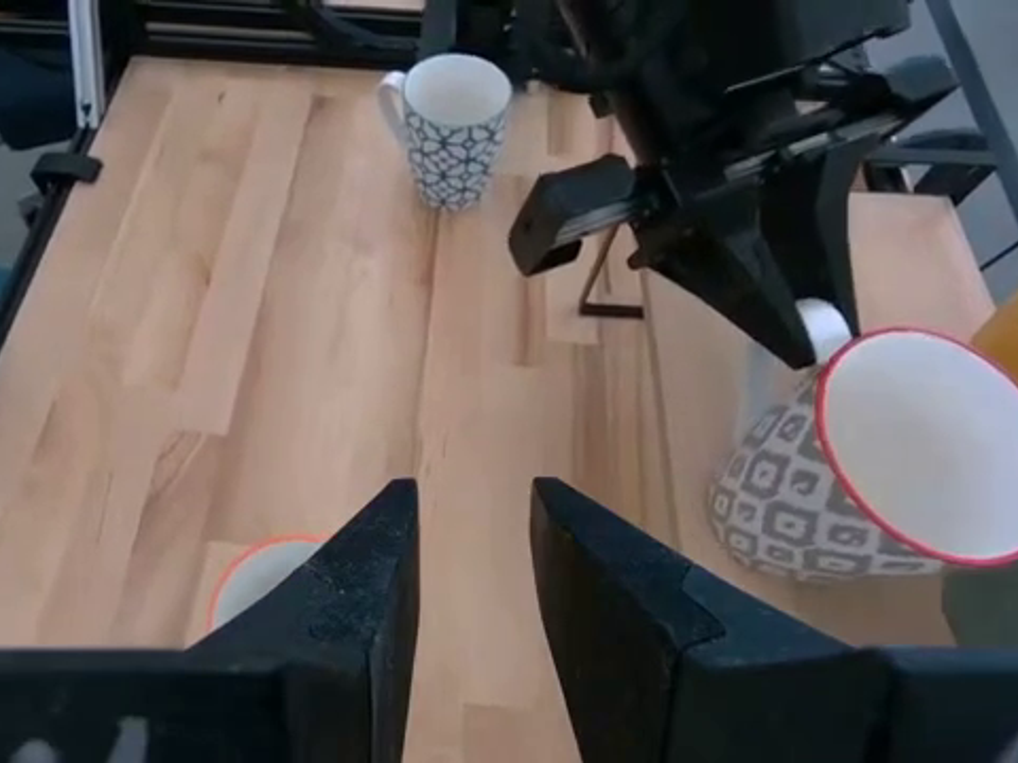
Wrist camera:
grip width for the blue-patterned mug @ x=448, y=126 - 92 millimeters
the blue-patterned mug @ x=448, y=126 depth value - 510 millimeters
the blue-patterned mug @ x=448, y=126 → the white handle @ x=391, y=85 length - 75 millimeters
